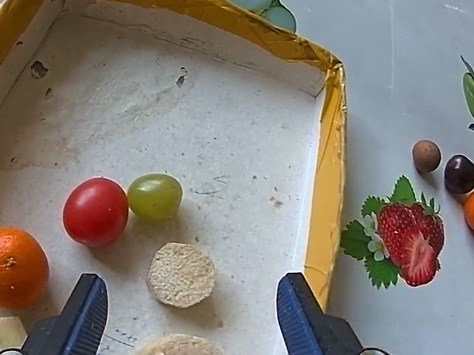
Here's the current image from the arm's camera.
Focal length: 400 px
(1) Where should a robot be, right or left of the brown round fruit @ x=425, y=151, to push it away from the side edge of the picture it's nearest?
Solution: right
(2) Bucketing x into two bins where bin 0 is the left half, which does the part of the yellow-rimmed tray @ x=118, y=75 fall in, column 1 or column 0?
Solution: column 0
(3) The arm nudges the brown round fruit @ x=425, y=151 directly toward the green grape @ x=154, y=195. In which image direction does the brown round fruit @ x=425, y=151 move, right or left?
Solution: left
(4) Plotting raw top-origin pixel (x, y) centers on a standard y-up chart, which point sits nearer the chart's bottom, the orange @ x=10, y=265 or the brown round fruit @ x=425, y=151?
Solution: the brown round fruit
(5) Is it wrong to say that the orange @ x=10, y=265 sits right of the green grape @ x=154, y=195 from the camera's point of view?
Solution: yes
